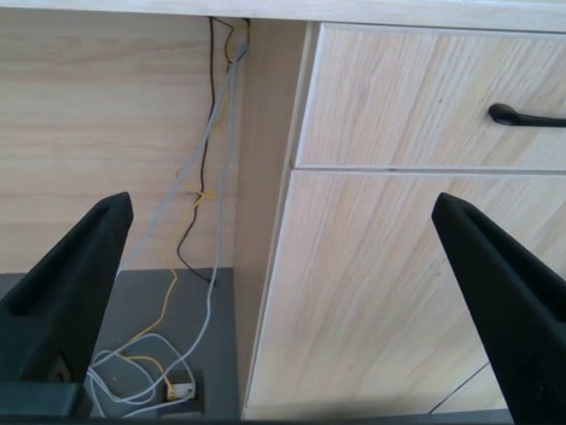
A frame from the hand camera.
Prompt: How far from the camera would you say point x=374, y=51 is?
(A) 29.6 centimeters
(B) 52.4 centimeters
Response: (A) 29.6 centimeters

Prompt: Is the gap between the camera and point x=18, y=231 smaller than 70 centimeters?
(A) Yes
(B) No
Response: (B) No

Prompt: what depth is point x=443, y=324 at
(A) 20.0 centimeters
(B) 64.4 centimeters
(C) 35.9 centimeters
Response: (B) 64.4 centimeters

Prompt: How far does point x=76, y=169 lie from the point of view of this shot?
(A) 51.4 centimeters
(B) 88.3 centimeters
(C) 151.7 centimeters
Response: (B) 88.3 centimeters

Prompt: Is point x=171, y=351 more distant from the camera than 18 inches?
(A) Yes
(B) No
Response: (A) Yes

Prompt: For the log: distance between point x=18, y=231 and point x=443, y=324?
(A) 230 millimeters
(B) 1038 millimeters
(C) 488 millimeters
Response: (B) 1038 millimeters

